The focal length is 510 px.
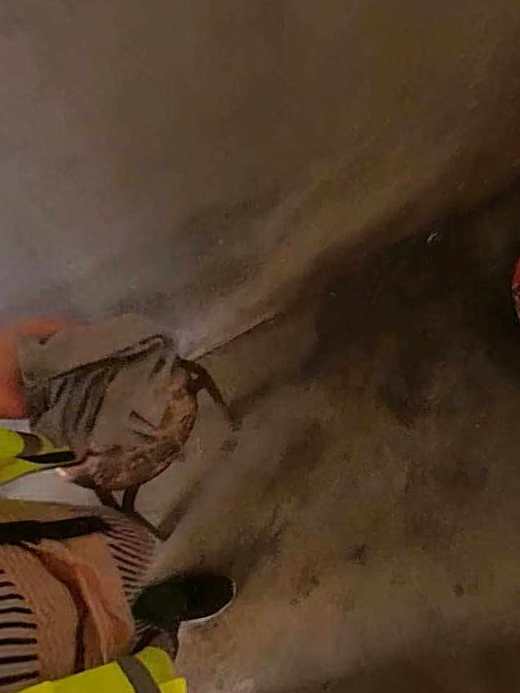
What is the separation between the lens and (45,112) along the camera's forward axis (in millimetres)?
581

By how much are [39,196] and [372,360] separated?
90.2 cm

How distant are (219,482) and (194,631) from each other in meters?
0.33

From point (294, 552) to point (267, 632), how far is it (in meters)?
0.18

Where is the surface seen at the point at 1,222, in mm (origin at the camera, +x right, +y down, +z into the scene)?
(-328, -153, 650)

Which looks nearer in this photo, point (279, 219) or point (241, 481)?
point (279, 219)

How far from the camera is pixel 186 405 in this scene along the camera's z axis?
2.772 ft

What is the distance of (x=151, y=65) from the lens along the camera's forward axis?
2.019 ft

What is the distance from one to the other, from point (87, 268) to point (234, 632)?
0.84 meters

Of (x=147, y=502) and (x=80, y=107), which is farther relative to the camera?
(x=147, y=502)

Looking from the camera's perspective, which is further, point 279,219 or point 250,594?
point 250,594

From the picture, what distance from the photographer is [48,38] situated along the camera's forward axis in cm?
52.0

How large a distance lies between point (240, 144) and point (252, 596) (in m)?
0.94

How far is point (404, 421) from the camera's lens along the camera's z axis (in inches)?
50.51

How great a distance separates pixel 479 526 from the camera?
1.18m

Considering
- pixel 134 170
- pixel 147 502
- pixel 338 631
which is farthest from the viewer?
pixel 147 502

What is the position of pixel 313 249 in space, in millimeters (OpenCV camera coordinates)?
(109, -197, 1085)

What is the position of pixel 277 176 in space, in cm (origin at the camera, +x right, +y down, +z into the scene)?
(2.7, -28.1, 87.6)

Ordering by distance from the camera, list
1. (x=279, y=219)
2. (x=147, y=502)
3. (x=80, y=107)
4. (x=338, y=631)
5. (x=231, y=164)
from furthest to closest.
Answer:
(x=147, y=502)
(x=338, y=631)
(x=279, y=219)
(x=231, y=164)
(x=80, y=107)

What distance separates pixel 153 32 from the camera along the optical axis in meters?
0.58

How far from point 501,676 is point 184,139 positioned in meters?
1.17

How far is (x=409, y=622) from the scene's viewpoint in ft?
3.57

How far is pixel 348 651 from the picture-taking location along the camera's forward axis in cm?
107.3
